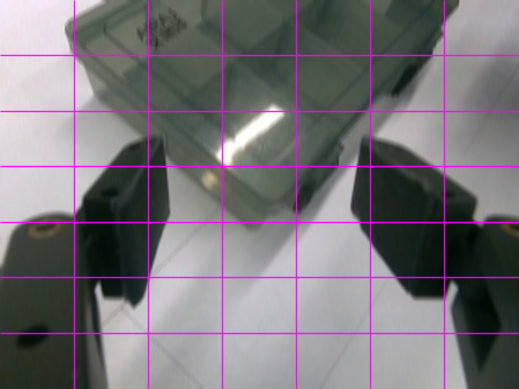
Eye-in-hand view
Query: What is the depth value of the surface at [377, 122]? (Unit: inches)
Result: 9.3
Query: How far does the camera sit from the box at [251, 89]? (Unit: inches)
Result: 6.8
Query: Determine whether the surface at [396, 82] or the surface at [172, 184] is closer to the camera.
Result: surface at [172, 184]
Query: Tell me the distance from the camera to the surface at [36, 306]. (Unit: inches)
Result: 2.1
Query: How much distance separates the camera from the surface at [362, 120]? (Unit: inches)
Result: 9.3
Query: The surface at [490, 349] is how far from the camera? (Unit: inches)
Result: 2.6
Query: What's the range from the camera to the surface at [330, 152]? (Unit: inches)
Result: 6.6
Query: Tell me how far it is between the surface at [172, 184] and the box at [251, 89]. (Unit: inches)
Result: 2.6
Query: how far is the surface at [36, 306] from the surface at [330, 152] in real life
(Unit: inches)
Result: 5.5
